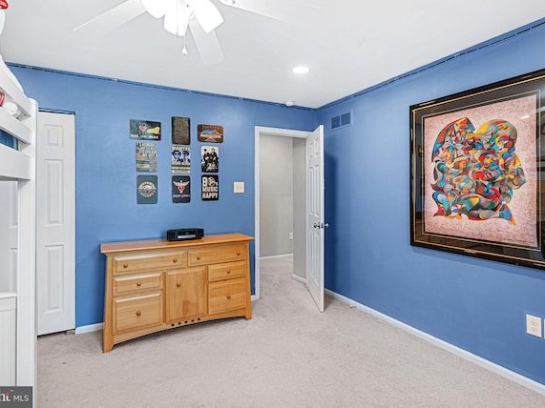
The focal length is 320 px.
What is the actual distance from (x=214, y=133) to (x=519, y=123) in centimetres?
265

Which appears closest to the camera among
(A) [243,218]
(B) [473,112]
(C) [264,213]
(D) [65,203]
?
(B) [473,112]

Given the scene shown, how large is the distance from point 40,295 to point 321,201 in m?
2.76

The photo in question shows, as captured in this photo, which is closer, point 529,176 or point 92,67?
point 529,176

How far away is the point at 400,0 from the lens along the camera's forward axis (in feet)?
5.93

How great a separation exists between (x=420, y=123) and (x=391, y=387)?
81.1 inches

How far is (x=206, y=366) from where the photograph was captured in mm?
2349

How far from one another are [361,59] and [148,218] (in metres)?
2.40

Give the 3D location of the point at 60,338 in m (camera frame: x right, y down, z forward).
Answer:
(-1.84, 1.18, 2.81)

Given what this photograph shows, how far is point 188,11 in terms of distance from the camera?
60.0 inches

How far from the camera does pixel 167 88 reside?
10.7 ft

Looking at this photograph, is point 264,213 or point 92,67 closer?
point 92,67

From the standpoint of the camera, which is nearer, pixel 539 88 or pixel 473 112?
pixel 539 88

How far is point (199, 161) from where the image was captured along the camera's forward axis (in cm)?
342

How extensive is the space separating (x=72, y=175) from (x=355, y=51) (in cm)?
263

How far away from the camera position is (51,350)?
8.54 feet

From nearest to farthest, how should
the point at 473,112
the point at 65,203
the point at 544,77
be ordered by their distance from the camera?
the point at 544,77
the point at 473,112
the point at 65,203

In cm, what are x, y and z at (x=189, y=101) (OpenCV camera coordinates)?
(-87, -107, 338)

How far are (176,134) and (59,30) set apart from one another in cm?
132

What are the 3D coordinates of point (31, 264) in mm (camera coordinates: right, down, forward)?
(-1056, 265, 1413)

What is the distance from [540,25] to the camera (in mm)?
2014

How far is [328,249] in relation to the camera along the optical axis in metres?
4.02

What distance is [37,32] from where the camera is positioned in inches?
85.0
